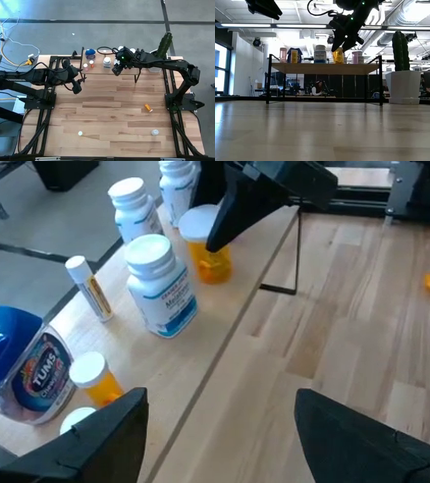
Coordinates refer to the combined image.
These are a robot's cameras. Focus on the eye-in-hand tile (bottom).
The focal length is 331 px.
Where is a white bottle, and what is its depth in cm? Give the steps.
Location: (163, 285)
Endpoints: (137, 238), (182, 329)
Size in the image = sqrt((182 - 137)^2 + (329 - 238)^2) = 102 px
Actual size ≈ 9.1 cm
Depth = focal length * actual size / size in the image = 331 * 9.1 / 102 = 29.5 cm
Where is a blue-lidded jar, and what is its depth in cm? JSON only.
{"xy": [13, 365], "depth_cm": 23.4}
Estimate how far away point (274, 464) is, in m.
0.37
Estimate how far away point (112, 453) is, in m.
0.07
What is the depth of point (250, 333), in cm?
49.2
